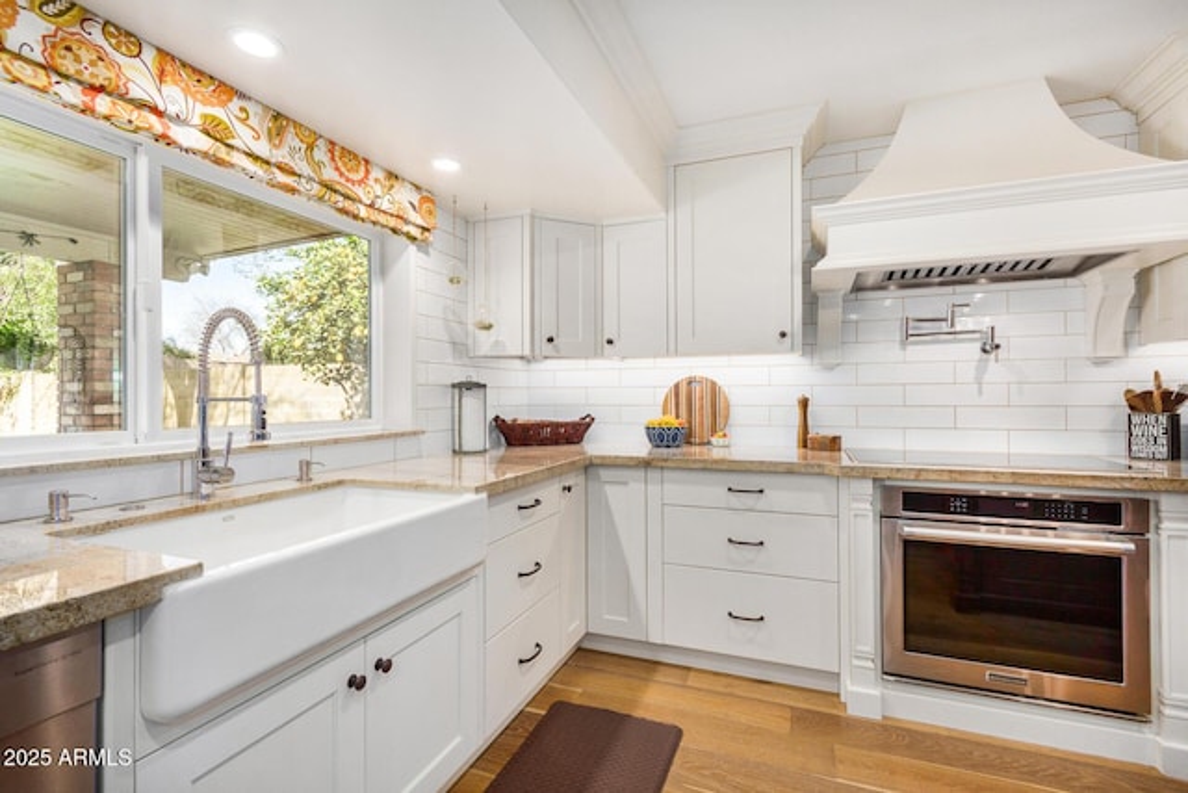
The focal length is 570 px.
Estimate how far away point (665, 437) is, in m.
2.73
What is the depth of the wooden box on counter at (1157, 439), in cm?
216.6
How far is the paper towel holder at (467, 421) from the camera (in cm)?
271.7
